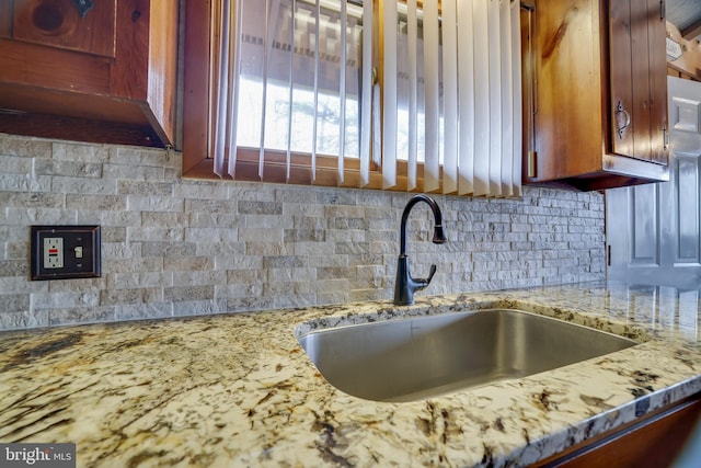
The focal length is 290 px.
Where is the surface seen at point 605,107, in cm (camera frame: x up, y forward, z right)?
(44, 101, 89)

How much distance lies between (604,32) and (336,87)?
0.97m

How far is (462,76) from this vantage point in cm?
104

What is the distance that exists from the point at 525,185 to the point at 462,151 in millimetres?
437

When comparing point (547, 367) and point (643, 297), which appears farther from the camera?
point (643, 297)

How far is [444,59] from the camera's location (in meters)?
1.03

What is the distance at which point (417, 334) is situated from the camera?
88cm

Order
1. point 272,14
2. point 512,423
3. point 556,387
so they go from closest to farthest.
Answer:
point 512,423
point 556,387
point 272,14

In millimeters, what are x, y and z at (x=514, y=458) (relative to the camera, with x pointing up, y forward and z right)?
(-226, 290, 165)

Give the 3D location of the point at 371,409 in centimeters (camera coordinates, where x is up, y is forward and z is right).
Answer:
(-21, 35, 3)

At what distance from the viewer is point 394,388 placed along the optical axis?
0.84 metres

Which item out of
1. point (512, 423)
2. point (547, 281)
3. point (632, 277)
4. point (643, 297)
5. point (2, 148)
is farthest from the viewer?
point (632, 277)

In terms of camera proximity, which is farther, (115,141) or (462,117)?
(462,117)

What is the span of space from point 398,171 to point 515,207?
1.96 feet

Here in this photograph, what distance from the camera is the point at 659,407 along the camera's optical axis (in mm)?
410

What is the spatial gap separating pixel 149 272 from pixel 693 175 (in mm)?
2822

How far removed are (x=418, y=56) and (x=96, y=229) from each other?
1164 mm

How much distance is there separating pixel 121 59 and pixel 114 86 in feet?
0.14

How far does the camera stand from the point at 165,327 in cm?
68

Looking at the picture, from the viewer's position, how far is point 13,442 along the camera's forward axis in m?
0.29

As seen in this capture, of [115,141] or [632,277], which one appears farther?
[632,277]

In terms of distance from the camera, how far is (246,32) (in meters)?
0.82

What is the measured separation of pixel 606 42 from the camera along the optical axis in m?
1.02
